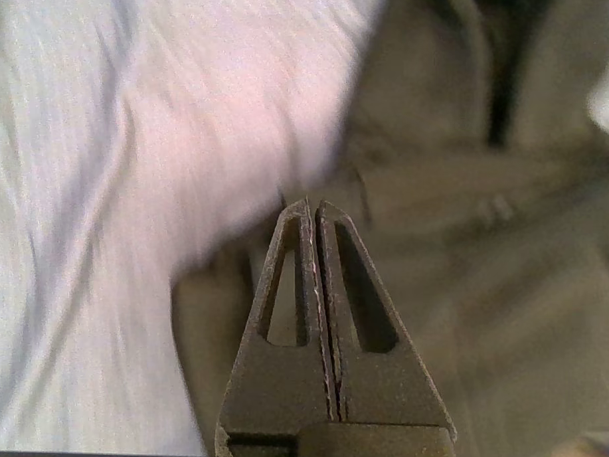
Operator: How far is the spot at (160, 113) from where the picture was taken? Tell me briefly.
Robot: 27.8 cm from the camera.
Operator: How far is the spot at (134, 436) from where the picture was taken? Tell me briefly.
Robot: 27.9 cm from the camera.
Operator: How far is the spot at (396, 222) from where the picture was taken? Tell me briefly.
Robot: 34.2 cm from the camera.
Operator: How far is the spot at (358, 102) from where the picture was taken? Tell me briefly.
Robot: 34.6 cm from the camera.
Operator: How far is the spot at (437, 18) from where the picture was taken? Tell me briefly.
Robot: 36.8 cm from the camera.
